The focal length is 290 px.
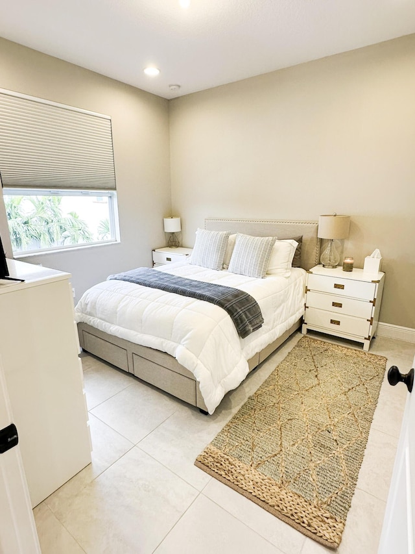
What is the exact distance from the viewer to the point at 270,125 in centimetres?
344

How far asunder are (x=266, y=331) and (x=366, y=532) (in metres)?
1.39

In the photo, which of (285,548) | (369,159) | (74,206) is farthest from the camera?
(74,206)

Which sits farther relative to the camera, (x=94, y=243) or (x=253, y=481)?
(x=94, y=243)

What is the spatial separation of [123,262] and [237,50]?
2737 millimetres

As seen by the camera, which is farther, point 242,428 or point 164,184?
point 164,184

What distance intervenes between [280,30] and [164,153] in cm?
223

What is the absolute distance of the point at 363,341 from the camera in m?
2.85

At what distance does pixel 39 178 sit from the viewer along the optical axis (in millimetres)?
3008

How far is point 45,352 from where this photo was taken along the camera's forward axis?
1.37 m

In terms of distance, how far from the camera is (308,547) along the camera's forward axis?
1.25 metres

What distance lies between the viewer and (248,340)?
2.26 meters

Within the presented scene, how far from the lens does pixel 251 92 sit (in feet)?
11.5

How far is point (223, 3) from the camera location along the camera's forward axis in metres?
2.17

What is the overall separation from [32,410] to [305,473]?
142 centimetres

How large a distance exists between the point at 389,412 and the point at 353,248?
172 centimetres

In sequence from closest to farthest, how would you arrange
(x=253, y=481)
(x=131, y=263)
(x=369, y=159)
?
(x=253, y=481)
(x=369, y=159)
(x=131, y=263)

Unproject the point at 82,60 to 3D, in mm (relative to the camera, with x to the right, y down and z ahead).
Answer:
(-1293, -2232, 3006)

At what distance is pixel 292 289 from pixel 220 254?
89 cm

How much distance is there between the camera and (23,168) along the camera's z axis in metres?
2.88

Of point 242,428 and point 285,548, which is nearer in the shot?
point 285,548

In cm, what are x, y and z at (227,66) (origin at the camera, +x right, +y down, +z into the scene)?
(22, -229, 318)

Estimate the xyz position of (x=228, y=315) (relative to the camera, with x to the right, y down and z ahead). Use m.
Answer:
(0.15, 0.28, 2.13)
